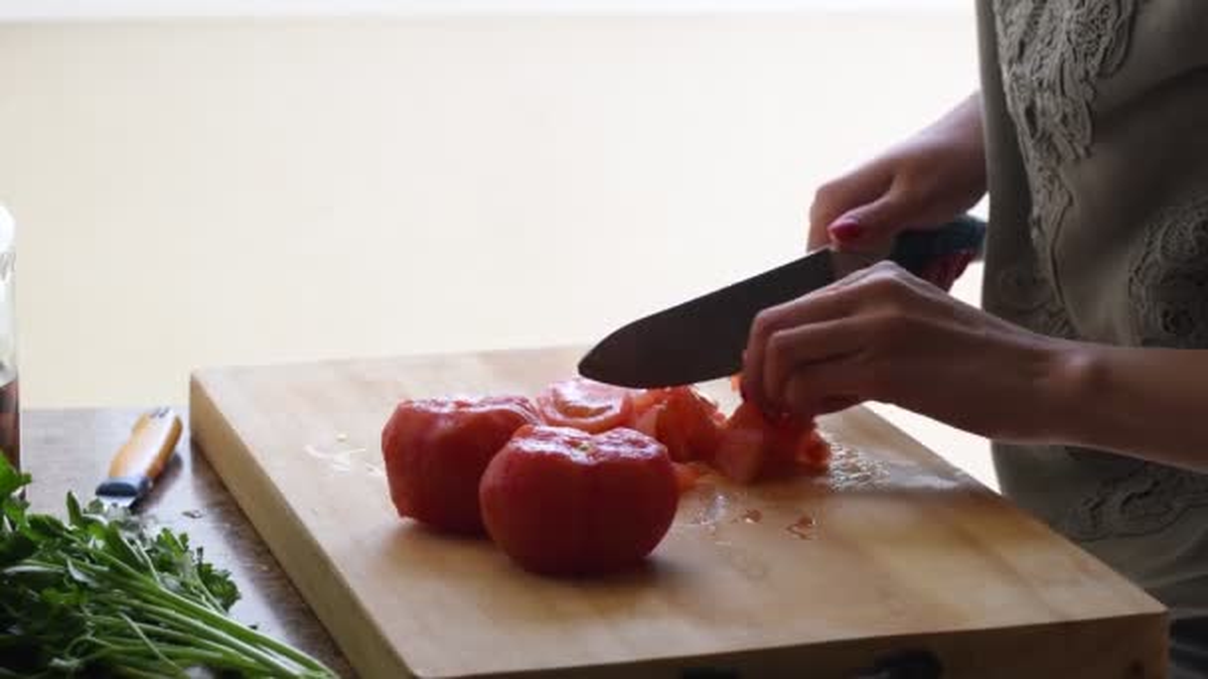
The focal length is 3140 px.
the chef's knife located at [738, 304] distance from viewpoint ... 171 centimetres
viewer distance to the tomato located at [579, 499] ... 147 centimetres
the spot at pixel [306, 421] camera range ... 170 centimetres
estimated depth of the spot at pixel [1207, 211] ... 164 centimetres
